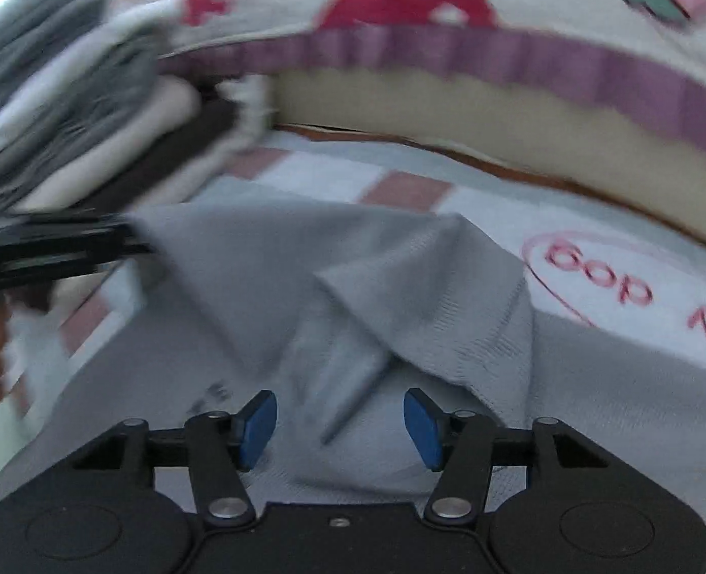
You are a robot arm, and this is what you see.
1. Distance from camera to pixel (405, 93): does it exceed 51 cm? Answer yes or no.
no
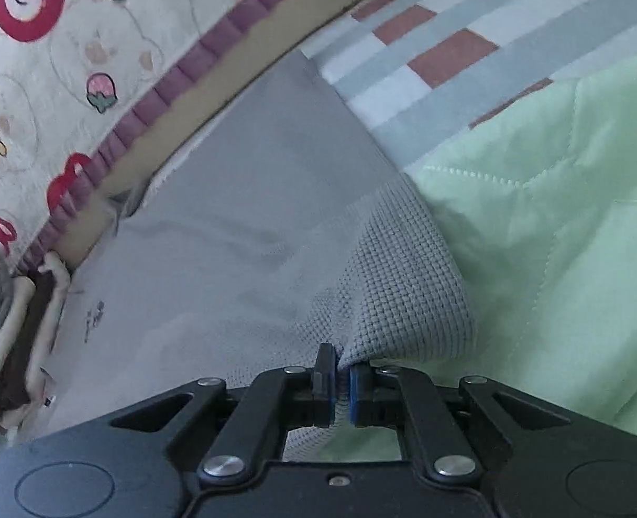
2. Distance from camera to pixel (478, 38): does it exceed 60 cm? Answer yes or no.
no
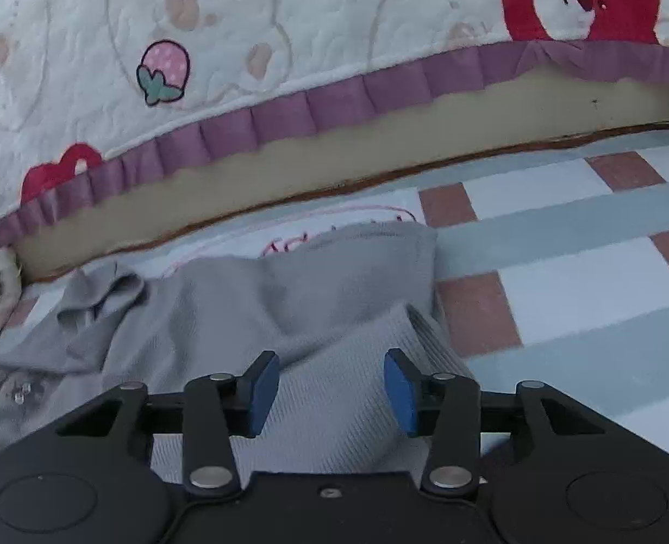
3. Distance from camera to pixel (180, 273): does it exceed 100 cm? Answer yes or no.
no
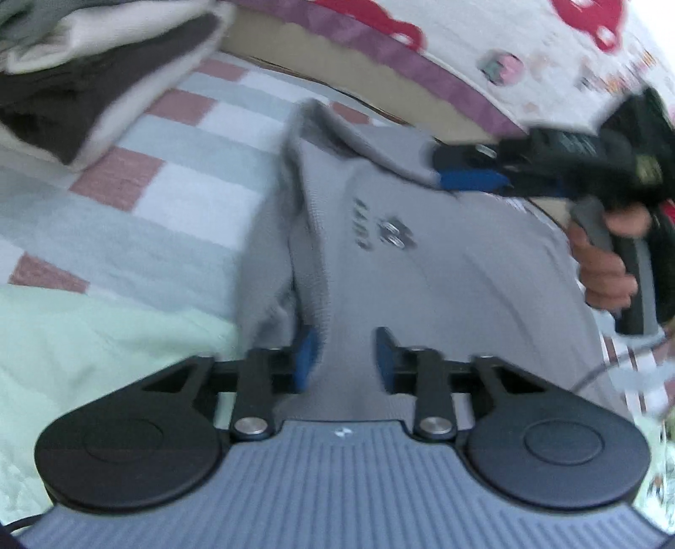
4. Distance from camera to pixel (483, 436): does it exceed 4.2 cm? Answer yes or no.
yes
